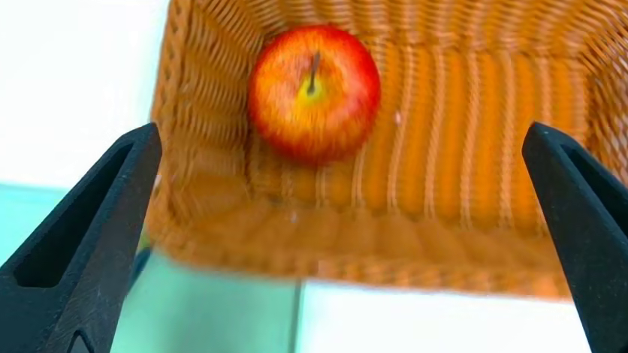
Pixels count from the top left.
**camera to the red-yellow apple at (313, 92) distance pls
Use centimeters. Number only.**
26.2

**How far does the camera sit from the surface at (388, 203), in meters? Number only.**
0.321

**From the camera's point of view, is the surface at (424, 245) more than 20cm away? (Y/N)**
Y

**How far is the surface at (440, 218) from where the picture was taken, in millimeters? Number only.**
317

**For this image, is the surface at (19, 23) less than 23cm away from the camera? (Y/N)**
N

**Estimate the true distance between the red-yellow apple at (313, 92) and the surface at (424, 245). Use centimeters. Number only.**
10.3

